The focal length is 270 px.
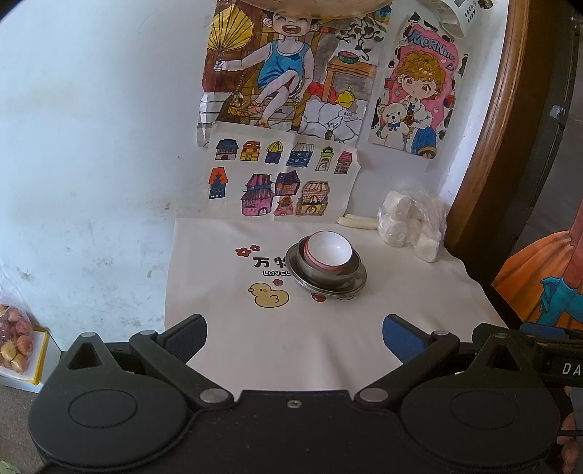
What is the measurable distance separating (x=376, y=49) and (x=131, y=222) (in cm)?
71.1

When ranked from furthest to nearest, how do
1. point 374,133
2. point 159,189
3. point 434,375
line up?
point 374,133 → point 159,189 → point 434,375

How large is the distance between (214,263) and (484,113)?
0.832 m

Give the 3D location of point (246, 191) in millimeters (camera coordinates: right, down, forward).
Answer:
(-112, -141, 622)

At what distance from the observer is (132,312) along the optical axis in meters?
0.750

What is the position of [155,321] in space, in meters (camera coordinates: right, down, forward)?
(-0.461, 0.230, 0.799)

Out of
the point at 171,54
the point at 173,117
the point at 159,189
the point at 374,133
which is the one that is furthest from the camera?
the point at 374,133

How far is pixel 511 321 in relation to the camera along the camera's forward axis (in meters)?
0.698

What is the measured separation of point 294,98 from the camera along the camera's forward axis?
0.514 m

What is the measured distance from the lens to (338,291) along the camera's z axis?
48.1cm

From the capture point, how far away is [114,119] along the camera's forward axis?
16.70 inches

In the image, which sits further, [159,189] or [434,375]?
[159,189]

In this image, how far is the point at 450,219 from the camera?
75.4cm

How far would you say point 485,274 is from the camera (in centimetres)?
81.8

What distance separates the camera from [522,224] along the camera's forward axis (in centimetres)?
66.7

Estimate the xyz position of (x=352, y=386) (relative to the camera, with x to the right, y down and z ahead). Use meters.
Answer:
(0.085, 0.196, 0.356)

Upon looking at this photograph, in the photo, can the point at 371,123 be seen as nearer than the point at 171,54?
No

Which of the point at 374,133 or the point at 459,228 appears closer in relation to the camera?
the point at 374,133

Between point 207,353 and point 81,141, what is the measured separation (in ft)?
1.700

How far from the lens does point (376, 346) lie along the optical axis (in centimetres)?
42.6

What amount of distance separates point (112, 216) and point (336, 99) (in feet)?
1.949

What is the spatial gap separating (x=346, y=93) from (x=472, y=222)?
0.527 metres

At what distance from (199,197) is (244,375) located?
0.417 meters
